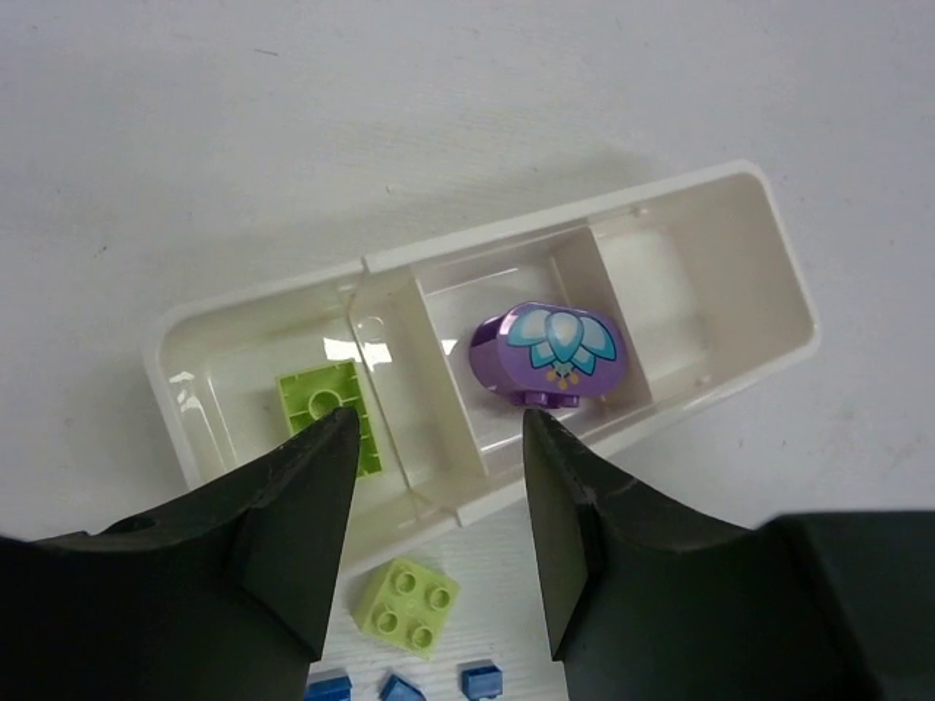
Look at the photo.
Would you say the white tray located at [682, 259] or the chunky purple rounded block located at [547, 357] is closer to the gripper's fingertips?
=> The chunky purple rounded block.
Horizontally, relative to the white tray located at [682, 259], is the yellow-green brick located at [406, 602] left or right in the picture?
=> Left.
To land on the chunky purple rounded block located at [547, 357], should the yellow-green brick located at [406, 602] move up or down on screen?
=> Up.
